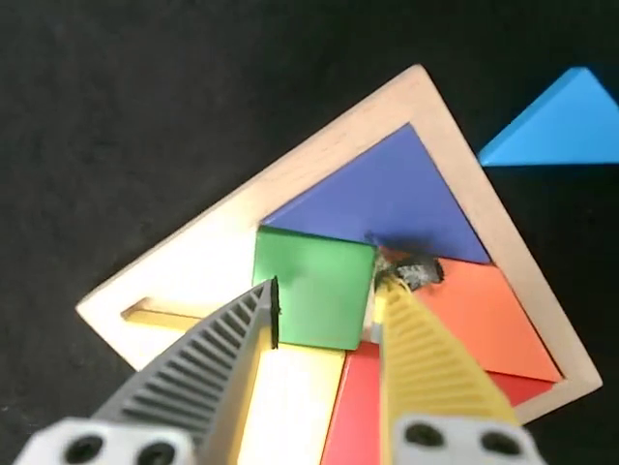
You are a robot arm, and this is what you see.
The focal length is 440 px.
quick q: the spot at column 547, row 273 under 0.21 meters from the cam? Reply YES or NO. YES.
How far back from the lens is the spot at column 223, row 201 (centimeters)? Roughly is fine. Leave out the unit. 12
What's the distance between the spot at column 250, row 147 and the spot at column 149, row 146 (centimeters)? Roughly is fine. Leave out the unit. 3
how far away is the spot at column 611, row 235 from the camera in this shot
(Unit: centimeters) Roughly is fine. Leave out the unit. 12
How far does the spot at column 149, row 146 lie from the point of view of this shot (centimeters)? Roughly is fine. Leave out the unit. 12
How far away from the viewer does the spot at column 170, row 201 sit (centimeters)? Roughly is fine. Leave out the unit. 12
